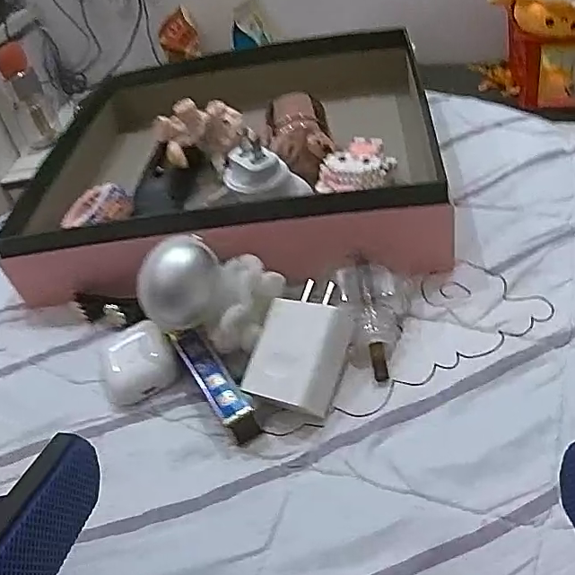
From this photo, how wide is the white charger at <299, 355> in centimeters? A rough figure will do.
roughly 4 cm

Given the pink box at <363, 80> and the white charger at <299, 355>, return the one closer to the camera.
the white charger

